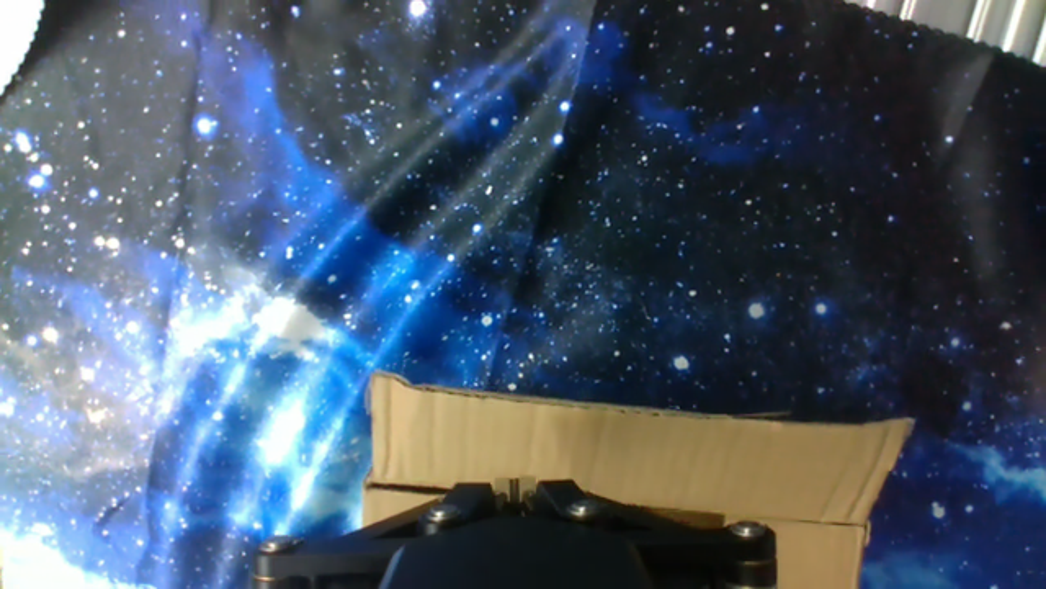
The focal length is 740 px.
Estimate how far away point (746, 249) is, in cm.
42.8
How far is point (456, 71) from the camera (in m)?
0.412
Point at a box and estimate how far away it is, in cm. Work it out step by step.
Position in the image: (778, 473)
Edges: (374, 462), (872, 506)
Apparent size = sqrt((872 - 374)^2 + (506 - 462)^2) = 500 px
Physical size ≈ 20.2 cm
Distance from the camera = focal length * physical size / apparent size = 740 * 20.2 / 500 = 29.9 cm
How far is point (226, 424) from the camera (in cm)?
44.4
